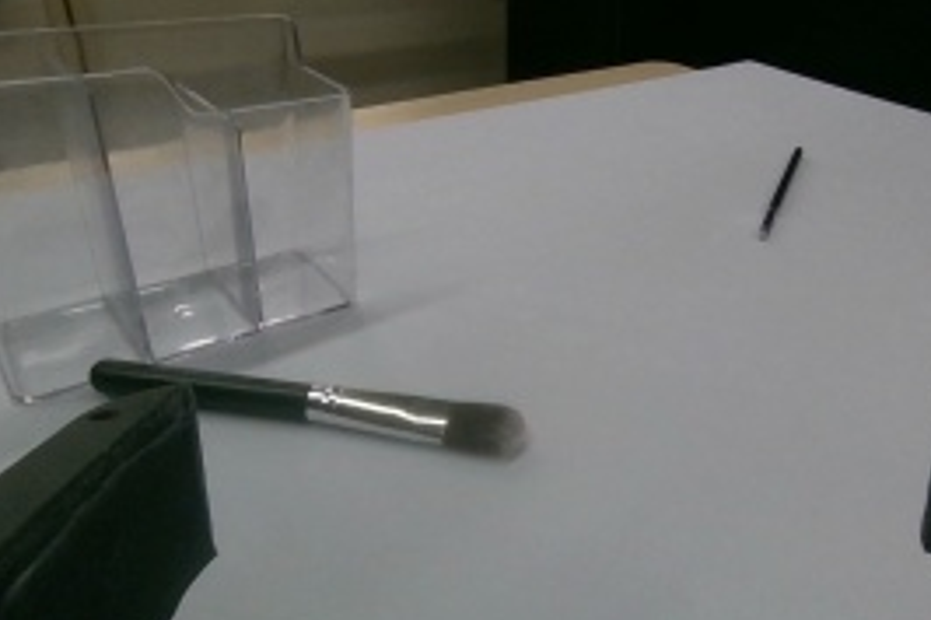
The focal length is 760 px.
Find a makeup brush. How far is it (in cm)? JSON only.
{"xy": [467, 425], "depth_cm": 23.9}
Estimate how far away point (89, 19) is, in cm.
129.8
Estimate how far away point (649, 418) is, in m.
0.259
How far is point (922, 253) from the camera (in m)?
0.384
